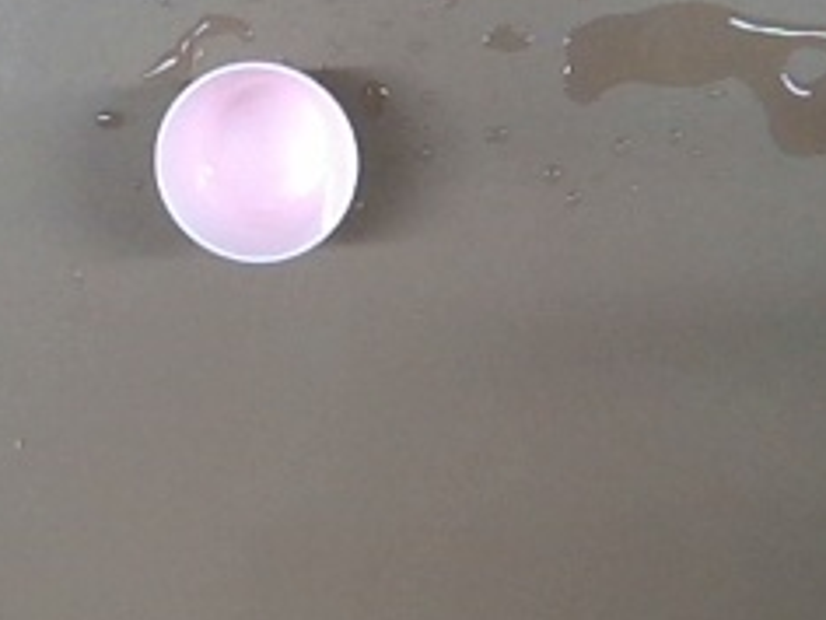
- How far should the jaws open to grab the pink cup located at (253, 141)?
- 81mm
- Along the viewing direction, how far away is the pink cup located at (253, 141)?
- 560mm
